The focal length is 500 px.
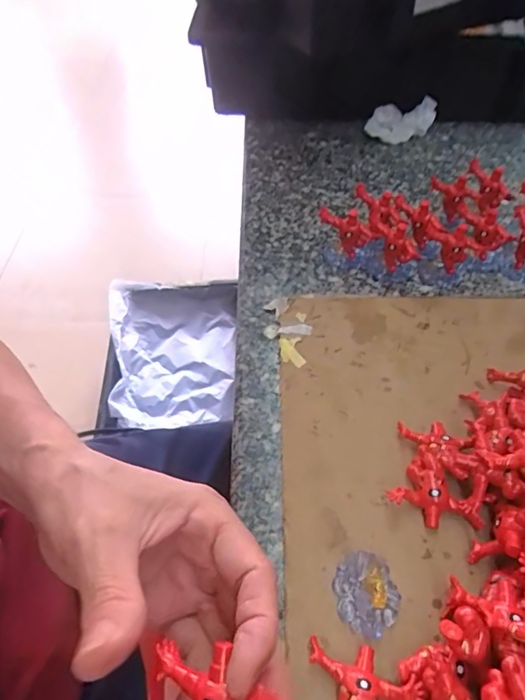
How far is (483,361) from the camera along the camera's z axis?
1.123 feet

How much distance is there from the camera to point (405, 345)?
353mm

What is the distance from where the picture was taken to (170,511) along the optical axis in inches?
7.96

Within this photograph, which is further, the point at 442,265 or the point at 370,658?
the point at 442,265

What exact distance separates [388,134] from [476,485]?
423mm

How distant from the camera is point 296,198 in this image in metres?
0.48

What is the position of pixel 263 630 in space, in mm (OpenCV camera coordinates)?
(0, 95, 168)

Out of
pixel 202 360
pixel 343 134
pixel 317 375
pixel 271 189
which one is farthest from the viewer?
pixel 202 360

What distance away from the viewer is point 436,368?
1.108ft

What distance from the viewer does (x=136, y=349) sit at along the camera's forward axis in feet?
3.65

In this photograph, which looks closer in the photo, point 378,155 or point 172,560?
point 172,560

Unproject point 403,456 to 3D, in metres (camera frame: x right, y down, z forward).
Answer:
(0.085, 0.064, 0.300)

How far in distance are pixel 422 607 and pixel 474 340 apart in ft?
0.61

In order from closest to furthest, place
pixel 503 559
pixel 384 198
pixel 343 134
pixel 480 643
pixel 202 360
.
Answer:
1. pixel 480 643
2. pixel 503 559
3. pixel 384 198
4. pixel 343 134
5. pixel 202 360

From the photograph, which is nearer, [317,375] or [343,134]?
[317,375]

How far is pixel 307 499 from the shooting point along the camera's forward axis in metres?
0.28

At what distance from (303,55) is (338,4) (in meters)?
0.08

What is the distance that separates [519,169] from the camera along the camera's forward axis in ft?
1.73

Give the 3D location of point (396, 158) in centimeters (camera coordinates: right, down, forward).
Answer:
(14.2, -20.4, 52.9)

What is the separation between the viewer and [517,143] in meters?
0.55

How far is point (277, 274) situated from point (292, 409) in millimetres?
136

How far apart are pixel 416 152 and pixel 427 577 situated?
0.44 m

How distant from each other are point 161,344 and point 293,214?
2.376 feet
